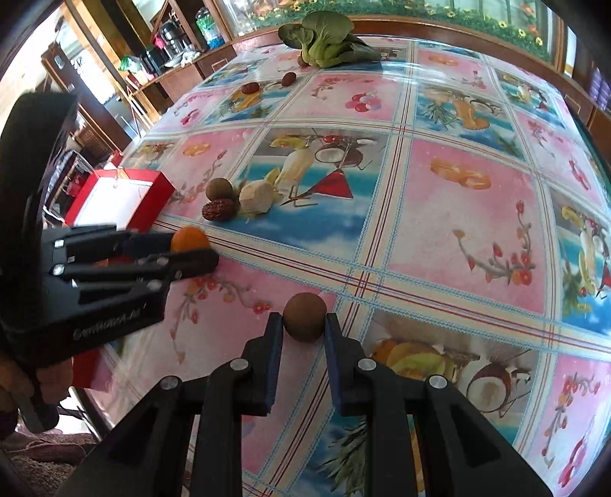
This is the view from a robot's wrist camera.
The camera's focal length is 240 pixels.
the brown fruit located at column 304, row 313 depth from viewpoint = 11.6 cm
true width of the brown fruit located at column 304, row 313 = 2.2 cm
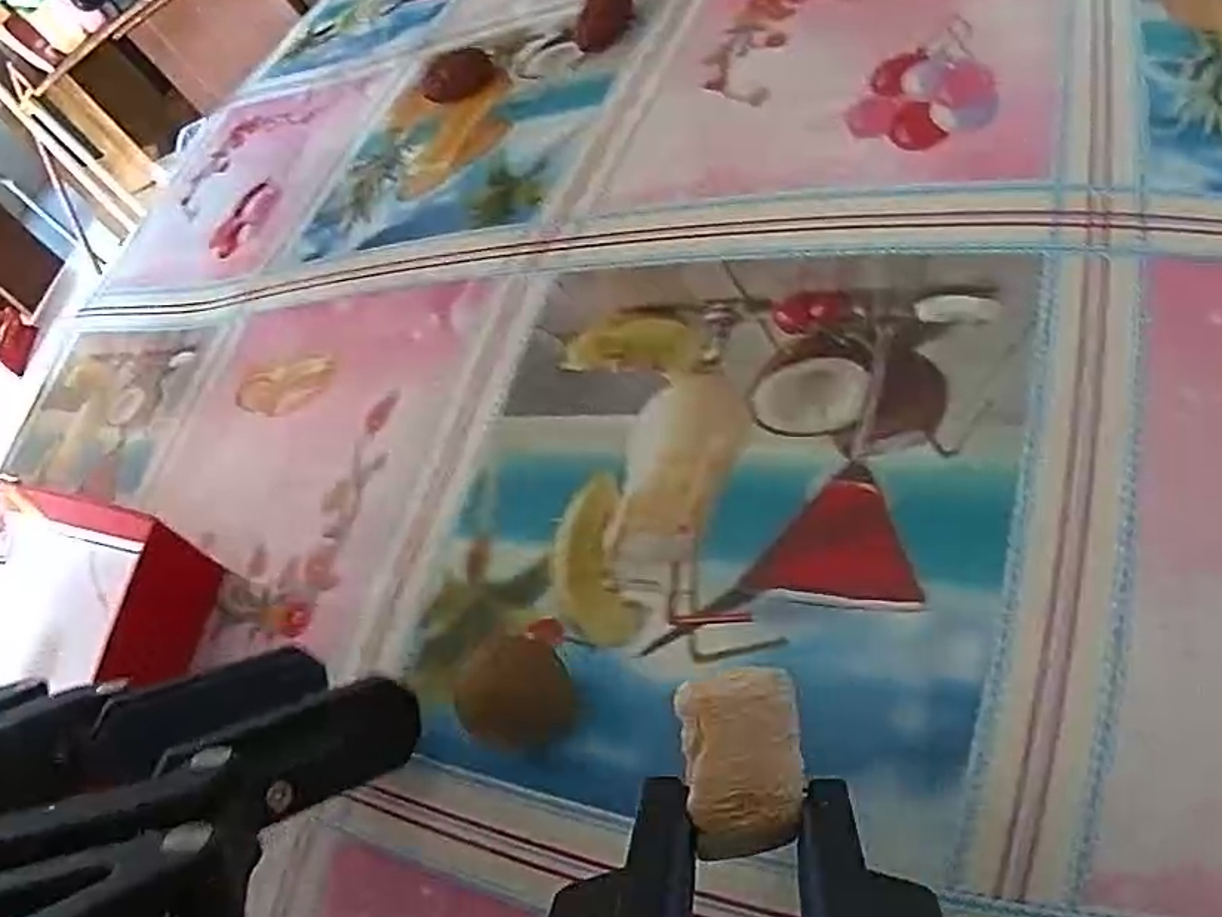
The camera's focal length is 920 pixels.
the brown fruit located at column 609, row 11 depth from viewpoint = 27.5 cm
true width of the beige chunk = 1.5 cm
